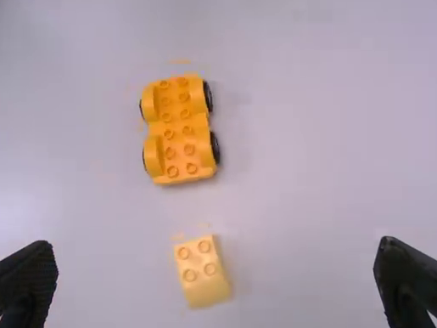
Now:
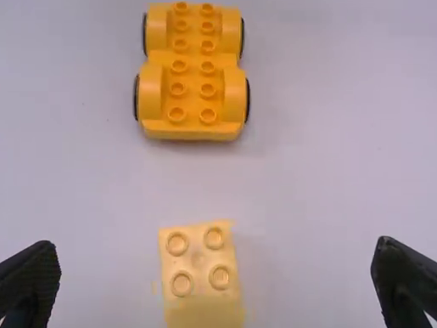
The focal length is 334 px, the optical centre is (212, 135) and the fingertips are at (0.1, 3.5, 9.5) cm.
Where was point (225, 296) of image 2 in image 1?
[214, 278]
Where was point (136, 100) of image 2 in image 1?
[145, 165]
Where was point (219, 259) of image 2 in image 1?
[208, 259]
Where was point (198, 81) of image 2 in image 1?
[181, 143]
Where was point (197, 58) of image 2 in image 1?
[179, 124]
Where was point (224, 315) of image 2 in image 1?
[216, 288]
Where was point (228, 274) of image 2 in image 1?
[214, 266]
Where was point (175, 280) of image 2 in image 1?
[185, 274]
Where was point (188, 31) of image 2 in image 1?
[170, 104]
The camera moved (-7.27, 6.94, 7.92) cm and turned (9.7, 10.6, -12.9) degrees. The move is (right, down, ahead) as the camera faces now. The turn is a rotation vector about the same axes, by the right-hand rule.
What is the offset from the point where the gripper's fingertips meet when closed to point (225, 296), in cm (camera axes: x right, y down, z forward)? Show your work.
Same point in image 1: (214, 278)
Lens distortion: small
With the camera's turn undone = (214, 278) rotated by (-9.7, -10.6, 12.9) degrees = (106, 345)
Shift in x = 106 - 225 = -119 px
Pixels from centre = 106 - 212 = -106 px
Depth = (focal length * move right - pixels from centre * move ahead) / shift = (334 * (-7.27) - (-106) * 7.92) / (-119) = (-2428.18 - (-839.52)) / (-119) = -1588.66 / (-119) = 13.4 cm
Right of the camera = (x - centre x) * depth / focal length = (225 - 212) * 13.4 / 334 = 0.5 cm
Down from the camera = (y - centre y) * depth / focal length = (296 - 135) * 13.4 / 334 = 6.5 cm
Offset = (right, down, depth) - fingertips = (0.5, 6.5, 13.4) - (0.1, 3.5, 9.5) = (0.4, 3.0, 3.9) cm
Would closing now pinch that exact spot? no
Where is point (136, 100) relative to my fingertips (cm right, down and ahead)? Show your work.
Same point in image 1: (145, 165)
Lens distortion: small
With the camera's turn undone = (145, 165) rotated by (-9.7, -10.6, 12.9) degrees = (63, 202)
Shift in y = 202 - 100 = 102 px
Pixels from centre = 202 - 135 = 67 px
Depth = (focal length * move down - pixels from centre * move ahead) / shift = (334 * 6.94 - 67 * 7.92) / 102 = (2317.96 - 530.64) / 102 = 1787.32 / 102 = 17.5 cm
Right of the camera = (x - centre x) * depth / focal length = (136 - 212) * 17.5 / 334 = -4.0 cm
Down from the camera = (y - centre y) * depth / focal length = (100 - 135) * 17.5 / 334 = -1.8 cm
Offset = (right, down, depth) - fingertips = (-4.0, -1.8, 17.5) - (0.1, 3.5, 9.5) = (-4.1, -5.3, 8.0) cm
Would closing now pinch that exact spot? no
